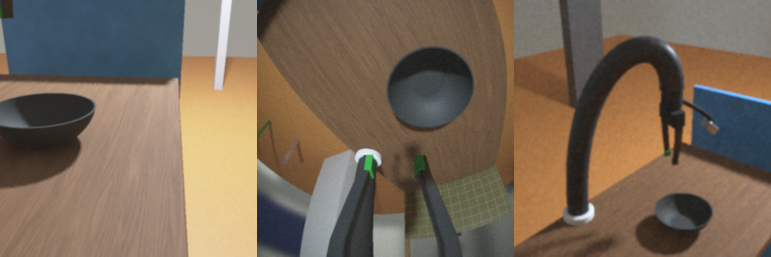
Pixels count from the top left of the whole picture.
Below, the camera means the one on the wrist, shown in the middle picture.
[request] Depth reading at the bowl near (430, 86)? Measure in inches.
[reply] About 9.7 in.
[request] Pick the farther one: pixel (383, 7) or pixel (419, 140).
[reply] Pixel (419, 140).
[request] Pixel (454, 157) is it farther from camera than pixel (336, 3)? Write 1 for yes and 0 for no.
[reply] 1
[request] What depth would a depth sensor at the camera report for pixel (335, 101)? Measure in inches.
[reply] About 11.5 in.
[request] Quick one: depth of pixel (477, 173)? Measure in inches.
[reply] About 19.8 in.
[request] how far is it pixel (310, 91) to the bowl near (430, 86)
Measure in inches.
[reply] About 11.0 in.
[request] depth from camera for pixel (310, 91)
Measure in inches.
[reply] About 10.9 in.
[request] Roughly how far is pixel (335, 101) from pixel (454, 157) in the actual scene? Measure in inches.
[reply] About 16.7 in.
